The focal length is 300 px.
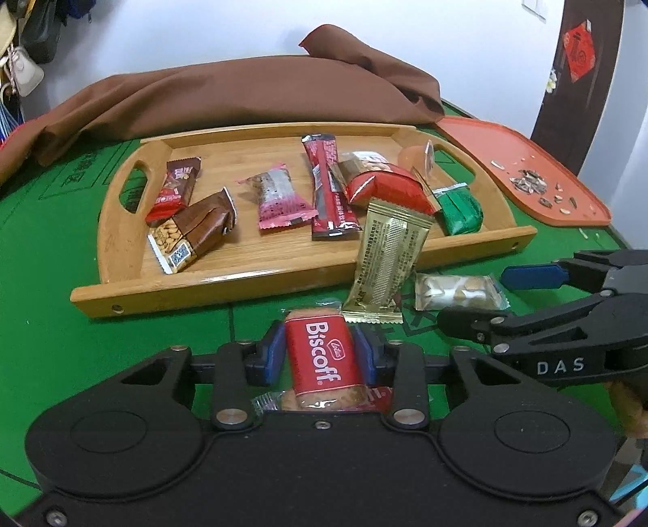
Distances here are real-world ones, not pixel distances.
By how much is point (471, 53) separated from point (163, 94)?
1.09 metres

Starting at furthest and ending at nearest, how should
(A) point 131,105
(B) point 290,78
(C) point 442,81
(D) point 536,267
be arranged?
(C) point 442,81 → (B) point 290,78 → (A) point 131,105 → (D) point 536,267

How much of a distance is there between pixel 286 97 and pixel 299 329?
0.39m

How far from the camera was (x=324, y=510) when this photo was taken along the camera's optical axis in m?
0.04

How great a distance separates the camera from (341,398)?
12.6 centimetres

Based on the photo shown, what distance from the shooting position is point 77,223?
0.752 feet

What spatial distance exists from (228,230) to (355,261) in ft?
0.29

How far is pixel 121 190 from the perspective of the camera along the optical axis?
0.21m

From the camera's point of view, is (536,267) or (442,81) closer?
(536,267)

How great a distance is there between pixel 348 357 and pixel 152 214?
0.609ft

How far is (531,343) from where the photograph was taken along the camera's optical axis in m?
0.10

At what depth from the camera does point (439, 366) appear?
0.299ft

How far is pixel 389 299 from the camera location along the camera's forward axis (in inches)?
7.18

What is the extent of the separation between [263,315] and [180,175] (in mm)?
158

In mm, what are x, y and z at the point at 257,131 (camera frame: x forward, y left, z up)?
(347, 81, 153)

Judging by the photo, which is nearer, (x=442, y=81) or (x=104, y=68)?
(x=104, y=68)

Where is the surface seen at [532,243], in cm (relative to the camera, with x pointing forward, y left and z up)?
(26.8, -22.6, 1.2)

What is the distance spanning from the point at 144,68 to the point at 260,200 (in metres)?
0.88

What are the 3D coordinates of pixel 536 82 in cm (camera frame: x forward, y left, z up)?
(96.2, -99.0, 80.3)

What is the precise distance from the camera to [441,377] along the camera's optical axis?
0.09 m

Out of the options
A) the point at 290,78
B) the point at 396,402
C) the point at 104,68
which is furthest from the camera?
the point at 104,68

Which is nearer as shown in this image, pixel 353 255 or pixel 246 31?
pixel 353 255

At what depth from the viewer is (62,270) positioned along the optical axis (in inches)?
7.26
